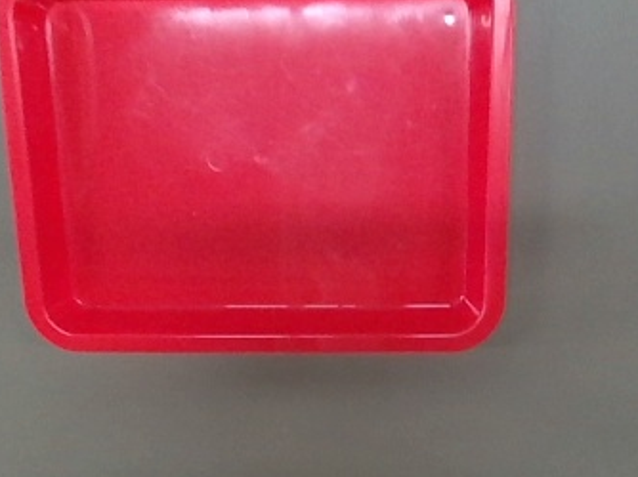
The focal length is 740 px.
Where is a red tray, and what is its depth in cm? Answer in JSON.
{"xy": [260, 140], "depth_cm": 50.9}
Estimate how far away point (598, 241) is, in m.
0.52
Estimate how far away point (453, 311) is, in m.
0.52
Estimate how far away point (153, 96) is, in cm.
50.5
